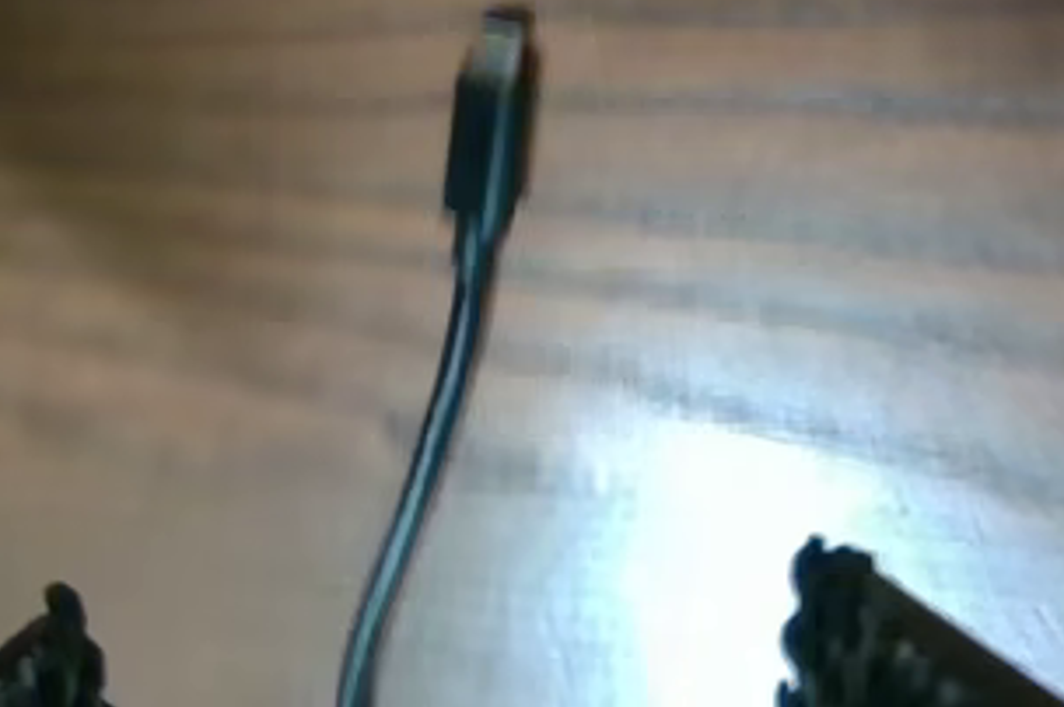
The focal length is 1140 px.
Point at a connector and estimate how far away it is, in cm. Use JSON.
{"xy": [498, 85], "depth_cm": 16.6}
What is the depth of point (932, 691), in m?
0.073
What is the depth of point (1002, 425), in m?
0.155
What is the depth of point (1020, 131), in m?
0.144
